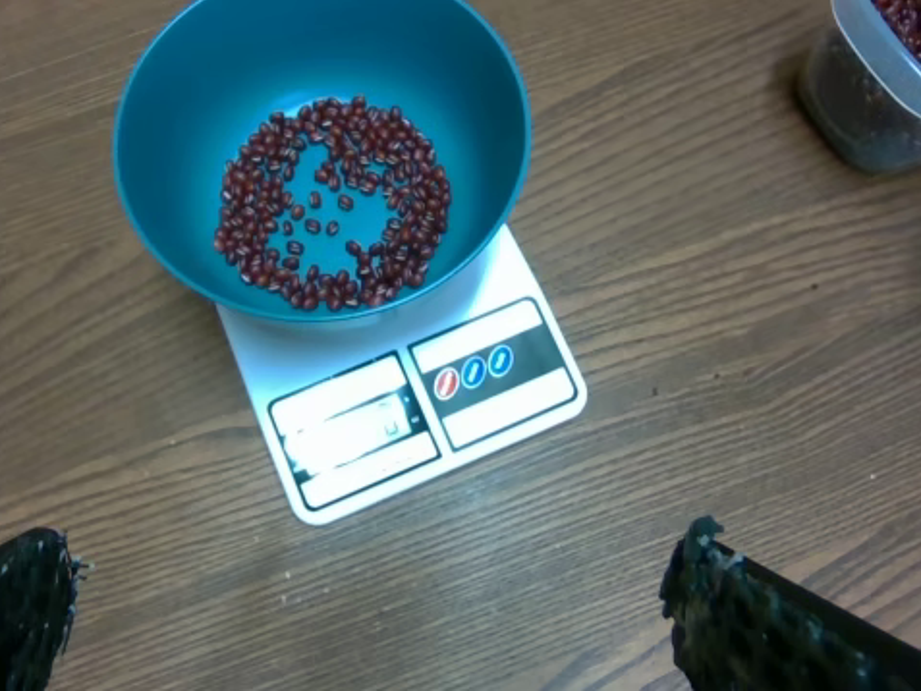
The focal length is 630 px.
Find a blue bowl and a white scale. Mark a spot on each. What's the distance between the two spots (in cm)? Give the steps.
Blue bowl: at (253, 55), depth: about 29.7 cm
White scale: at (396, 392), depth: about 30.2 cm
Difference across the image: about 17.5 cm
Depth difference = 30.2 - 29.7 = 0.5 cm
Distance = sqrt(difference across the image^2 + depth difference^2) = sqrt(17.5^2 + 0.5^2) = 17.5 cm
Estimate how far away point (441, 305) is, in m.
0.31
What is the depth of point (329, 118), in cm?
31.9
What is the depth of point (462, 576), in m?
0.29
